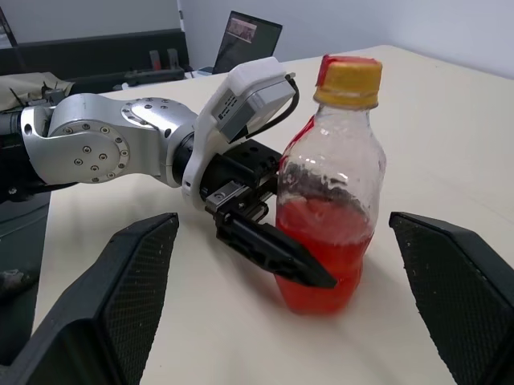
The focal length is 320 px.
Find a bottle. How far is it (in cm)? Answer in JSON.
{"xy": [332, 164], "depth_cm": 16.2}
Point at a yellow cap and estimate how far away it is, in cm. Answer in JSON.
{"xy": [348, 79], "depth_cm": 14.0}
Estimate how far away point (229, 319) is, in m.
0.232
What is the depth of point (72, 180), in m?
0.240
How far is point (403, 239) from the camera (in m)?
0.096
